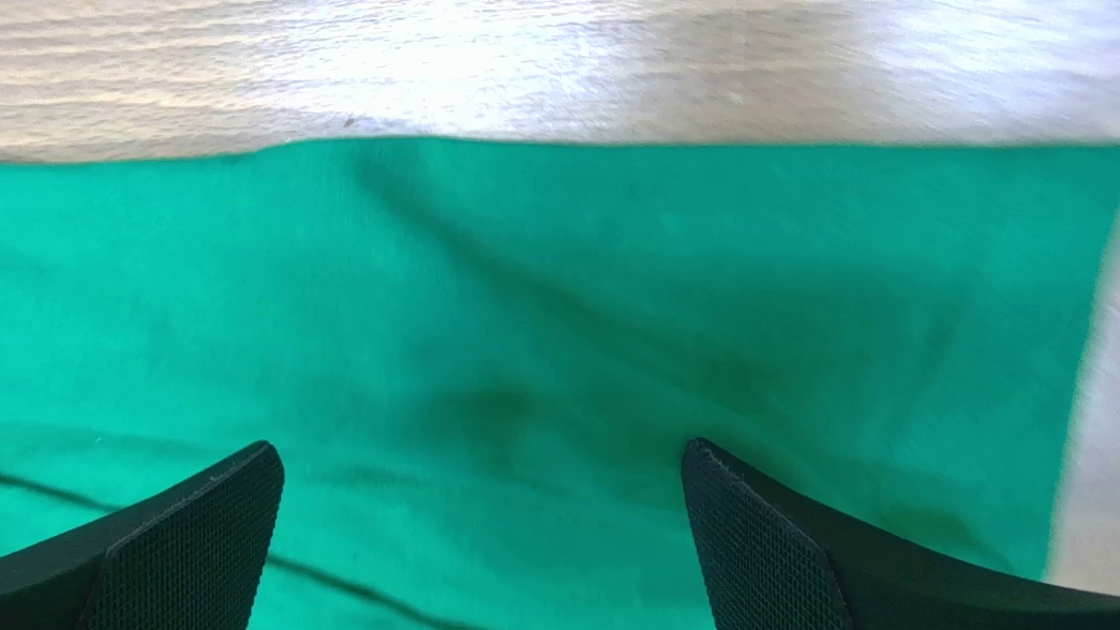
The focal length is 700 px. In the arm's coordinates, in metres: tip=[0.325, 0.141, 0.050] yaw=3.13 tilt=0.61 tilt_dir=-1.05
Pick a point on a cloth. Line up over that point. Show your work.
Cloth: at (475, 315)
Going straight down, the gripper lands at: (532, 396)
Gap right in the picture ≈ -0.015 m
Gap up in the picture ≈ 0.021 m
Picture right, in the arm's axes = (cos(yaw), sin(yaw)) = (cos(3.13), sin(3.13)) = (-1.000, 0.012)
Picture up, in the arm's axes = (-sin(yaw), cos(yaw)) = (-0.012, -1.000)
Move = gap right × picture right + gap up × picture up = -0.015 × (-1.000, 0.012) + 0.021 × (-0.012, -1.000) = (0.015, -0.021) m
New position = tip + move = (0.325, 0.141) + (0.015, -0.021) = (0.340, 0.120) m
Distance to move = √(0.015² + (-0.021)²) = 0.026 m
Lined up before the move (within 0.02 m)? 0.026 ≥ 0.02, so no
